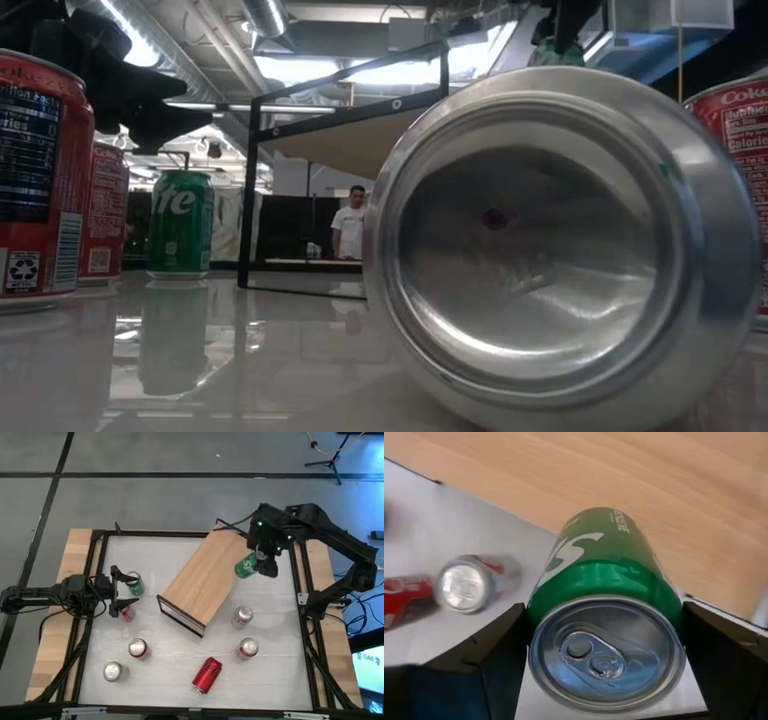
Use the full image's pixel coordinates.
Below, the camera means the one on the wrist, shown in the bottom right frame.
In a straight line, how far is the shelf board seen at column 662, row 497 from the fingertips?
16.4 centimeters

